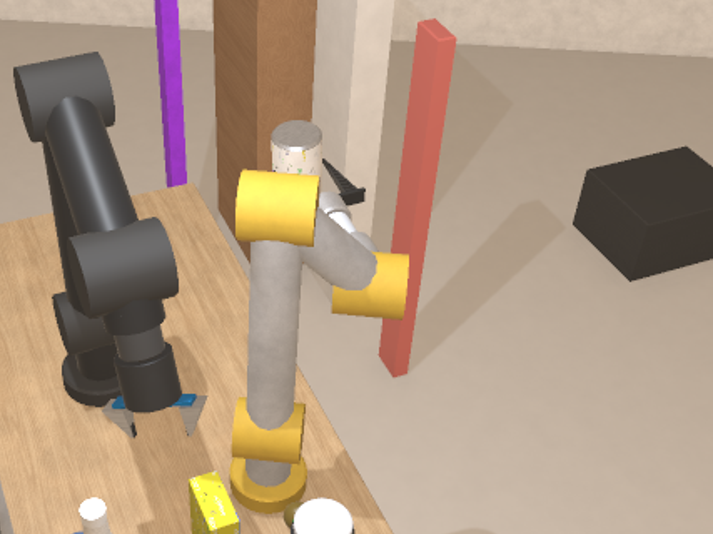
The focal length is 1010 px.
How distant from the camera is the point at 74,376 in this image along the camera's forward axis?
1547 mm

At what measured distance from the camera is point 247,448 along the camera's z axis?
4.431ft

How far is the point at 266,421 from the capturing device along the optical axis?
4.388 ft

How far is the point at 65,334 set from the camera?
4.778 ft

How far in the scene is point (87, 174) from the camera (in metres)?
1.166

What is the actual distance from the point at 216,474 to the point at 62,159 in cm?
43.1

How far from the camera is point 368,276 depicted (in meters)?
1.275

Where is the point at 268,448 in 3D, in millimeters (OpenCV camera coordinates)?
(-119, 243, 1349)

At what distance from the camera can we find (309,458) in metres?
1.505

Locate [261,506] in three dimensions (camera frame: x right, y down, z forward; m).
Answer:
(-0.133, 0.336, 1.407)

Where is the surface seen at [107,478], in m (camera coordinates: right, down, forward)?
(-0.362, 0.308, 1.446)

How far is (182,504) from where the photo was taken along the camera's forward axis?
1.421 meters

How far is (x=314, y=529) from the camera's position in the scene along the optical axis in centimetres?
128.5
